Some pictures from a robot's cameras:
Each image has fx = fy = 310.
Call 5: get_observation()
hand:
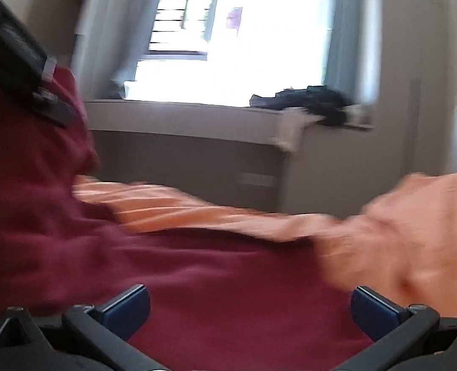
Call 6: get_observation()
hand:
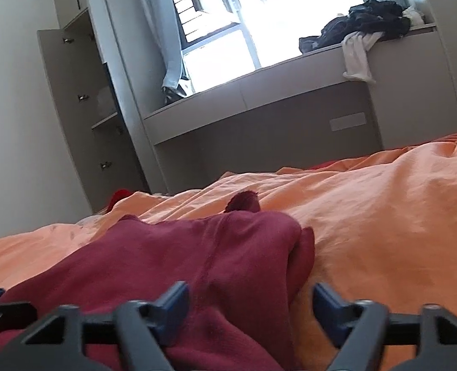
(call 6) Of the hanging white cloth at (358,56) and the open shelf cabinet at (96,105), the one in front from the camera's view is the hanging white cloth.
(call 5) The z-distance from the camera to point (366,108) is 1.82 m.
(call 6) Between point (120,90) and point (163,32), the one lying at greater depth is point (163,32).
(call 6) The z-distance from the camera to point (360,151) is 2.01 m.
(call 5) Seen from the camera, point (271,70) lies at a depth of 2.41 m.
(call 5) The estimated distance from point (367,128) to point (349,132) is 0.12 m.
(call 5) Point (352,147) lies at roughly 1.72 m from the camera.
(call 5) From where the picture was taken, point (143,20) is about 2.19 m away.
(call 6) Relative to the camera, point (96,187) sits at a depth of 2.14 m.
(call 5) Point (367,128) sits 1.70 m from the camera.
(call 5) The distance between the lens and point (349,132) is 1.71 m.
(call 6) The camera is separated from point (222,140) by 2.37 m.
